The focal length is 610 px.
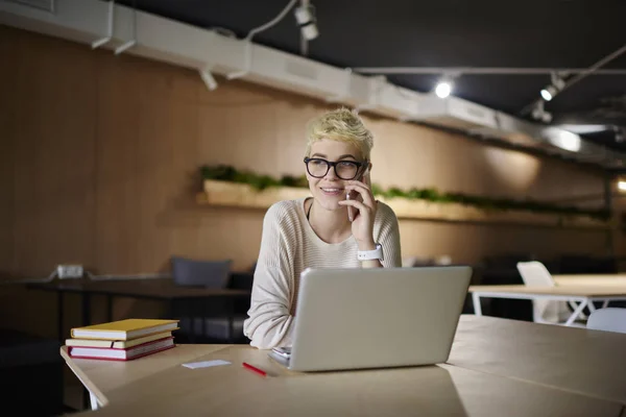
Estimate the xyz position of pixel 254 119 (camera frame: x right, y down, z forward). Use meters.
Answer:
(-0.66, -0.99, 6.85)

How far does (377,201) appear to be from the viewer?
6.82 ft

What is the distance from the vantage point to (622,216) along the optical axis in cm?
1384

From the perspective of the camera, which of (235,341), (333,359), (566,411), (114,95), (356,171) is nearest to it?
(566,411)

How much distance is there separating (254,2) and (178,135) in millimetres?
1536

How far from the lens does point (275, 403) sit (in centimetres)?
114

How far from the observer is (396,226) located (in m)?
2.16

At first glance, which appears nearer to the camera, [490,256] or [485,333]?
[485,333]

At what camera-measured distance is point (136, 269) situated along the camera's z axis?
5.84 m

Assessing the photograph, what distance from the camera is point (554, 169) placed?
1213 cm

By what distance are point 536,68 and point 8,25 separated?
5721 mm

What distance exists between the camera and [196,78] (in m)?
6.38

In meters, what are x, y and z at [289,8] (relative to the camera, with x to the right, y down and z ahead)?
(-0.22, -1.83, 5.63)

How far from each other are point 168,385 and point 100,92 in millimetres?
4867

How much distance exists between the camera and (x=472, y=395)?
1.22 metres

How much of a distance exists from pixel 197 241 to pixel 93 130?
151 centimetres

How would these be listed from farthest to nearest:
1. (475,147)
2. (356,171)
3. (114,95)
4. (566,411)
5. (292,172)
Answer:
(475,147)
(292,172)
(114,95)
(356,171)
(566,411)

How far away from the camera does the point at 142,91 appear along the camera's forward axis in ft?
19.5

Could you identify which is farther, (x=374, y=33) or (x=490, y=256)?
(x=490, y=256)

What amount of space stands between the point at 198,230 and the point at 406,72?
3.26 m

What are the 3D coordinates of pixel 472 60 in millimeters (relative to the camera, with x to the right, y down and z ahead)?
(1851, -1718, 7152)

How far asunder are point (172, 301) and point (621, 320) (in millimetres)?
2614

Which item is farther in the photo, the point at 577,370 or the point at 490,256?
the point at 490,256
